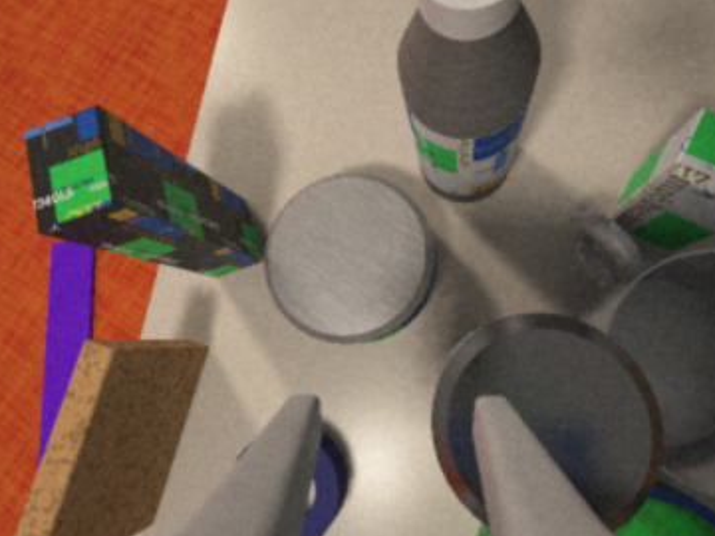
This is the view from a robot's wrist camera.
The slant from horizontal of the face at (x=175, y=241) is 90°.
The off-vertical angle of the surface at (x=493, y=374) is 90°.
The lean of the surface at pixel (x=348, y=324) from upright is 88°.
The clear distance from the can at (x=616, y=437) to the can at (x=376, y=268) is 1 in.
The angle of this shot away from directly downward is 15°.
